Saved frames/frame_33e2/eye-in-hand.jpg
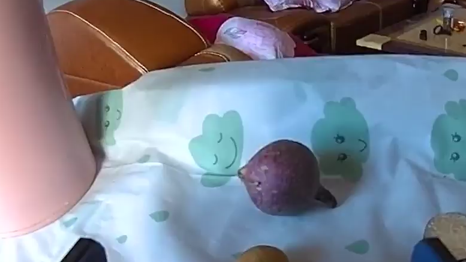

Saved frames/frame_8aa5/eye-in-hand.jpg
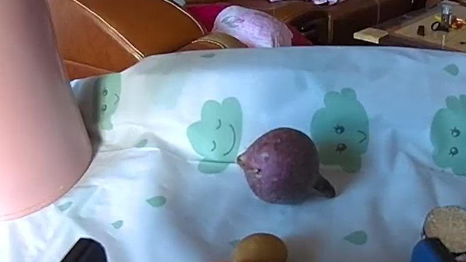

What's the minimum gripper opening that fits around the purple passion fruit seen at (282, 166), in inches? about 1.8 inches
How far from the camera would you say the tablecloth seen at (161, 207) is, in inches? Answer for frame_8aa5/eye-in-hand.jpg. about 9.1 inches
